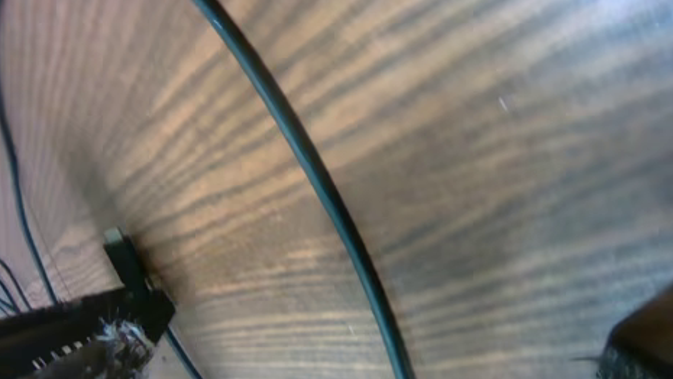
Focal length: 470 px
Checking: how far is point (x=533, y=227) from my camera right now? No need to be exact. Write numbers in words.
Nine centimetres.
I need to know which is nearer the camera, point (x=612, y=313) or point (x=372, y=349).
Point (x=612, y=313).
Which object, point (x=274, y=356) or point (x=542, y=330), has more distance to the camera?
Point (x=274, y=356).
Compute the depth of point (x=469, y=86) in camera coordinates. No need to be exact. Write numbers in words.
Nine centimetres.
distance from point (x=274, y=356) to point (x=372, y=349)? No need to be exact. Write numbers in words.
Six centimetres.
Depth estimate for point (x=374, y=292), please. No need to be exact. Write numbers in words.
Thirteen centimetres.
